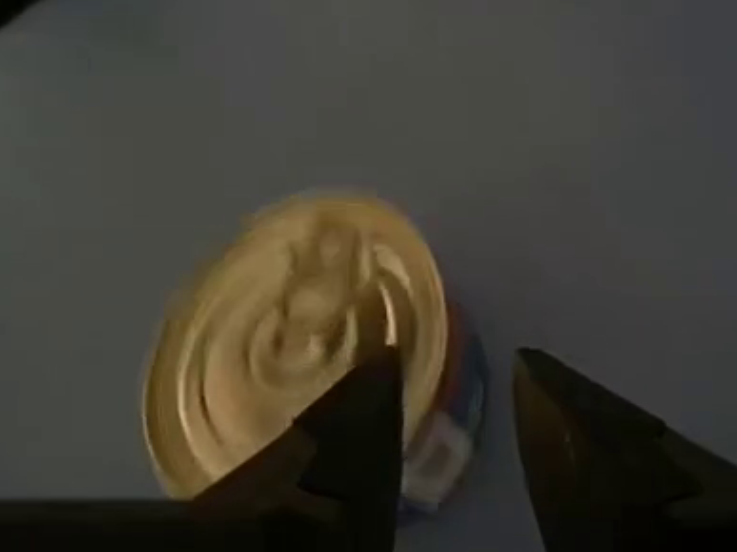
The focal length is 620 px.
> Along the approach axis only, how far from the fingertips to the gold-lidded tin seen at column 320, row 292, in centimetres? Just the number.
4.1
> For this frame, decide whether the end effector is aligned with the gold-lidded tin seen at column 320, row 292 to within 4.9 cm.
yes
